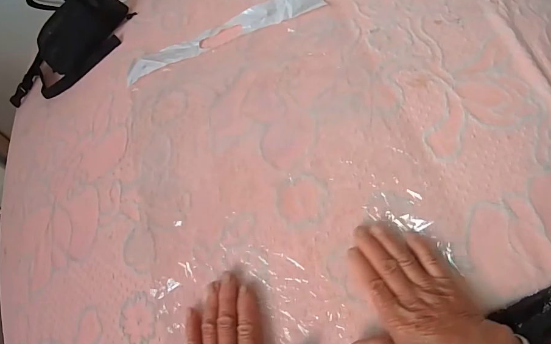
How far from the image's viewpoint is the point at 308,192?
0.377 meters

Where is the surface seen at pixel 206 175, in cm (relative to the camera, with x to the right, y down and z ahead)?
(-7.7, 0.3, 41.1)

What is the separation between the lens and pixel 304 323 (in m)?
0.323

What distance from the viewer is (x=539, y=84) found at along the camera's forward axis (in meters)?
0.375

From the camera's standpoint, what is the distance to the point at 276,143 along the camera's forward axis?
41.3 centimetres

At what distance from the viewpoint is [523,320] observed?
396mm

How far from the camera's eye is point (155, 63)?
1.677 feet

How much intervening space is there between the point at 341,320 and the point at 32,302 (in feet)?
1.317

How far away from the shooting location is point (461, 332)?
0.258m

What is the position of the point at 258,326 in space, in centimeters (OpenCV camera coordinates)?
(-1.9, 14.1, 32.5)

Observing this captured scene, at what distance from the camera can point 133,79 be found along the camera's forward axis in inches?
20.10

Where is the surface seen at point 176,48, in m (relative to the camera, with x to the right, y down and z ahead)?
(-0.151, -0.184, 0.522)

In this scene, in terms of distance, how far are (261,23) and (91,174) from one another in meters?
0.306

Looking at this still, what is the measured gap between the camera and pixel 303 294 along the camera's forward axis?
0.336 meters
